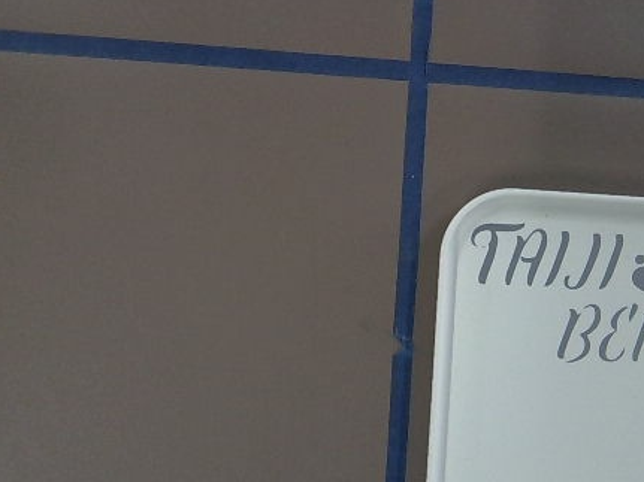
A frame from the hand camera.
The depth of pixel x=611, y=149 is 13.5 inches.
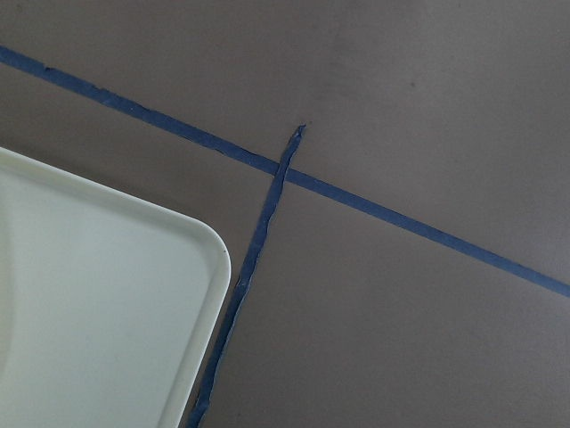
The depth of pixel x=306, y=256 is 11.7 inches.
